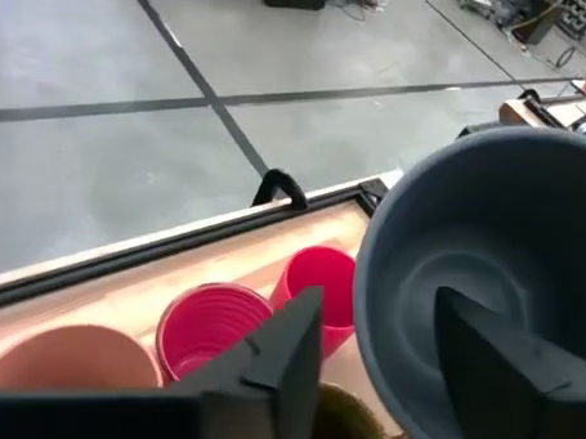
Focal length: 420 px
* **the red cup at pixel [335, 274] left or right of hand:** left
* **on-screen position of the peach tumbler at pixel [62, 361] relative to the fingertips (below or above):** below
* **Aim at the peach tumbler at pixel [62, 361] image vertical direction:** down
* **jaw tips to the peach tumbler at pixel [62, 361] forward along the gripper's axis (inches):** 4.2
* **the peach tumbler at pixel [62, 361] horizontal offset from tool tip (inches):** left by 7.0
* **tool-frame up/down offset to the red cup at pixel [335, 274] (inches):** down by 4.8
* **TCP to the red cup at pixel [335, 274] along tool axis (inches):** 10.9
